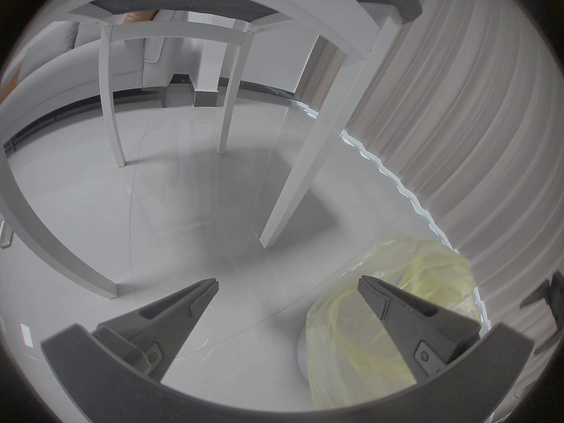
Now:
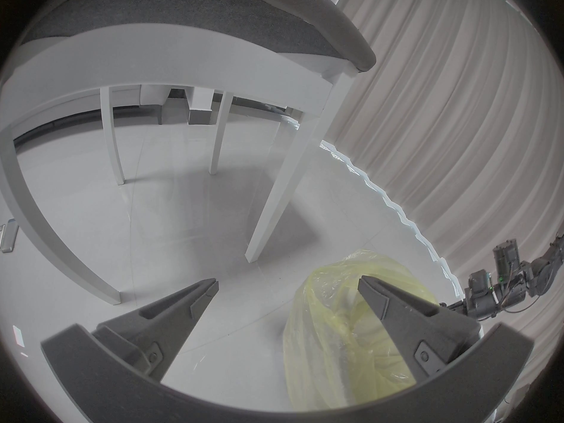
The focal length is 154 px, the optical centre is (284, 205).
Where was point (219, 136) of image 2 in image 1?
[228, 111]
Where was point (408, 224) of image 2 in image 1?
[422, 213]
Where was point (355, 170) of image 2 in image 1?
[367, 155]
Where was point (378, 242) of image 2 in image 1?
[396, 229]
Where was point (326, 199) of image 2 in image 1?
[341, 183]
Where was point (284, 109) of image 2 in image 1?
[293, 93]
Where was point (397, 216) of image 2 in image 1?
[411, 204]
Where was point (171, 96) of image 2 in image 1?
[174, 81]
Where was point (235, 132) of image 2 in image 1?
[243, 114]
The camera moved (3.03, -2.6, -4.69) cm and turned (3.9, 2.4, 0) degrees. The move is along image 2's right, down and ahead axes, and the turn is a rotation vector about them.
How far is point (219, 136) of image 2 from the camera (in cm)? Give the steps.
Match in image 1: (228, 111)
Lens distortion: too large to triangulate
Estimated depth ≈ 45.7 cm
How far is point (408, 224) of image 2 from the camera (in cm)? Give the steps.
Match in image 1: (422, 213)
Lens distortion: too large to triangulate
Estimated depth ≈ 99.2 cm
